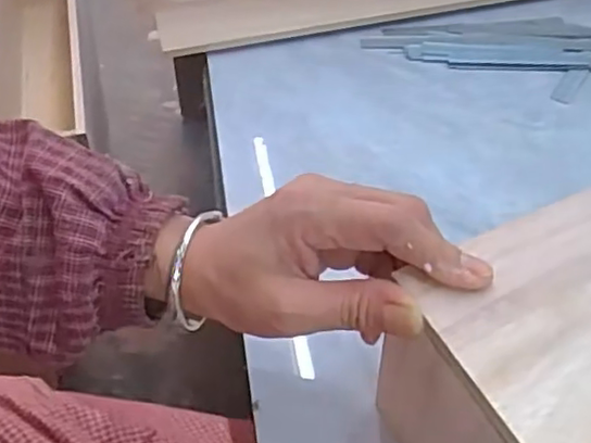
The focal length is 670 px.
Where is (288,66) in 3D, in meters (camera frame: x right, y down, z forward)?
(-0.007, -0.134, 0.565)

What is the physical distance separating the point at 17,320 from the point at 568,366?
0.250 meters

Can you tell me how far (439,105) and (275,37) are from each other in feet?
0.533

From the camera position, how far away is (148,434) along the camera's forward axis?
44.2 cm

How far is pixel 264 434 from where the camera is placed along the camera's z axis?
0.361 metres

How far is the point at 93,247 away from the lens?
0.303 metres

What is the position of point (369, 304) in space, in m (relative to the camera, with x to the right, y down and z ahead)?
(0.030, 0.032, 0.279)

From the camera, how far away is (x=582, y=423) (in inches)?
9.58

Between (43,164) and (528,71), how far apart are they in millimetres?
410

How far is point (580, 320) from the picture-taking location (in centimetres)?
27.2

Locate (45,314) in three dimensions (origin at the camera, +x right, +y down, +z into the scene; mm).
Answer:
(-119, 43, 324)

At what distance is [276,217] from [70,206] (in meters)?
0.095

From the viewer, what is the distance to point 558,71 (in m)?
0.556

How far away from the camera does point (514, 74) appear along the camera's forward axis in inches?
21.87

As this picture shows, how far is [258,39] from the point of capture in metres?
0.584

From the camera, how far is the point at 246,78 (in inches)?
21.56

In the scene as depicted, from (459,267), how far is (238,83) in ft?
1.055
